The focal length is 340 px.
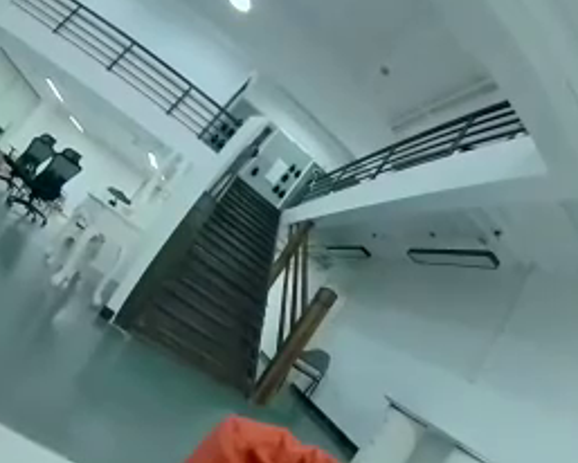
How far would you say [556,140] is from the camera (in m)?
1.490

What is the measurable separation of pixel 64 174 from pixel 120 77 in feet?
6.629

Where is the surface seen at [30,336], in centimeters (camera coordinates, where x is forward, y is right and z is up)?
(152.7, -138.4, -47.5)

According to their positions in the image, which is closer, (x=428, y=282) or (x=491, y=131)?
(x=491, y=131)

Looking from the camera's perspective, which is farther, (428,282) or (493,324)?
(428,282)

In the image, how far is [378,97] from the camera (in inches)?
208.88

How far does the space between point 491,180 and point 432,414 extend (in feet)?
6.275

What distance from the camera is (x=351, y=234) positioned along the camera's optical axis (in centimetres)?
449.9

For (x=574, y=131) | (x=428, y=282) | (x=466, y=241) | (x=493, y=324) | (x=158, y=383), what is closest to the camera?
(x=574, y=131)

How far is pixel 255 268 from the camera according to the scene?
4225mm

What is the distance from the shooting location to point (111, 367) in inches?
70.15

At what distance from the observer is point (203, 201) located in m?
2.702

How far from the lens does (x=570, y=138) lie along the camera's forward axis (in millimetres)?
1428

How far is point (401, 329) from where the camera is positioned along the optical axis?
10.974ft

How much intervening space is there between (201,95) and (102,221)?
3.812 metres

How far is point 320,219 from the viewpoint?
14.499 feet

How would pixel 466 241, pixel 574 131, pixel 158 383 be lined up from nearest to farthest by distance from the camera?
1. pixel 574 131
2. pixel 158 383
3. pixel 466 241

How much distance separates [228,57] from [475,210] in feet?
16.449

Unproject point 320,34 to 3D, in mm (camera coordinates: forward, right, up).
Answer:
(4939, 412, 2951)

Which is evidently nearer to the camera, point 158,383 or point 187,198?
point 158,383

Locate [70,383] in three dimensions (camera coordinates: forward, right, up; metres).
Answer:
(1.377, -1.066, -0.665)

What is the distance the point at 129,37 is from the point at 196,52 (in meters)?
1.108

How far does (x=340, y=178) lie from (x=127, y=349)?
3.869 meters
